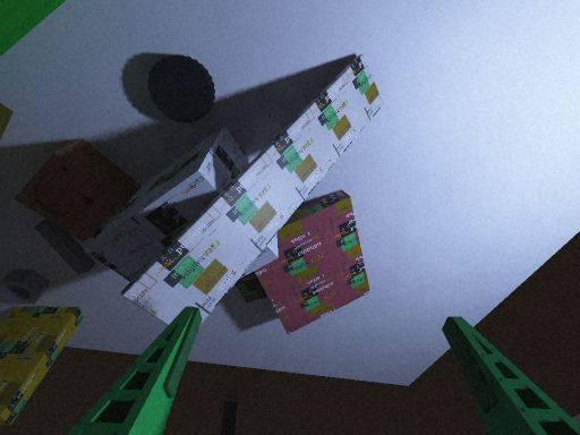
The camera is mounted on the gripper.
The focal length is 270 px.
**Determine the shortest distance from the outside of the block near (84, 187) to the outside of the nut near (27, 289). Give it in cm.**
12.3 cm

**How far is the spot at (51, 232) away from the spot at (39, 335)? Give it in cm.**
14.5 cm

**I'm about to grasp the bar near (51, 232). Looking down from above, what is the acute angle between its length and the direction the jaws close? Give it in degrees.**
76°

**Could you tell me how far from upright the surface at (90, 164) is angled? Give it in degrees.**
0°

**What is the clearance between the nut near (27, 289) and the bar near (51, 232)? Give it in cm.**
5.6 cm

